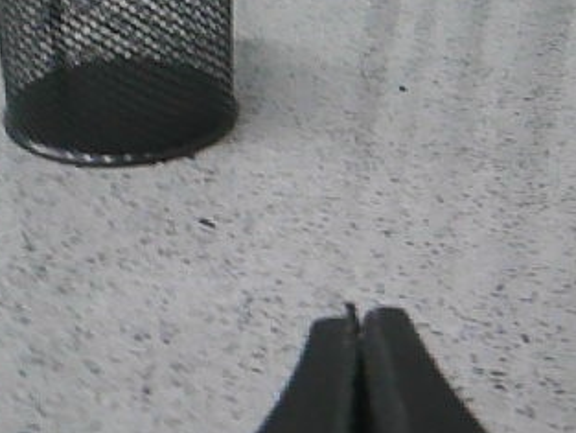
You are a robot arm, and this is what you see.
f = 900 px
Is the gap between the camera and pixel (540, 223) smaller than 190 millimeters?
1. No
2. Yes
1.
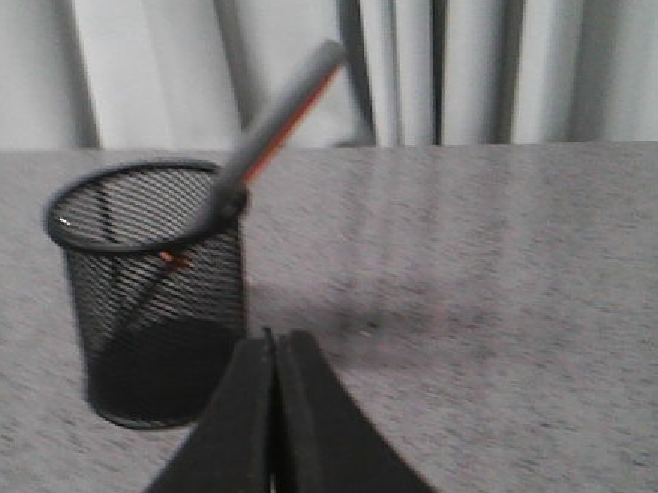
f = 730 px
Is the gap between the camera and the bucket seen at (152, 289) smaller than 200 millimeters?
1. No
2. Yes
1.
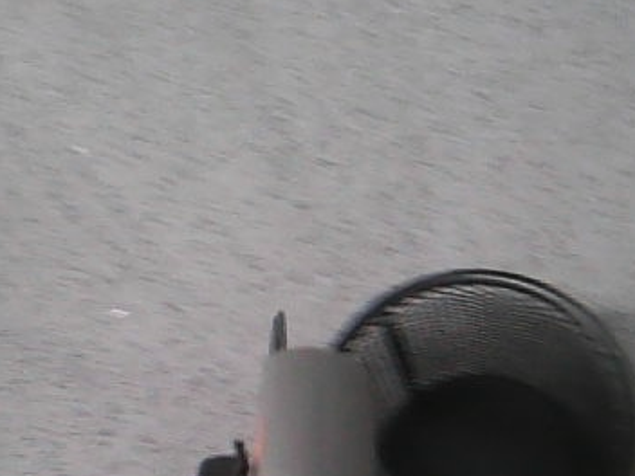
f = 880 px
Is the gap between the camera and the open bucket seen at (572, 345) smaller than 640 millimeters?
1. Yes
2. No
1.
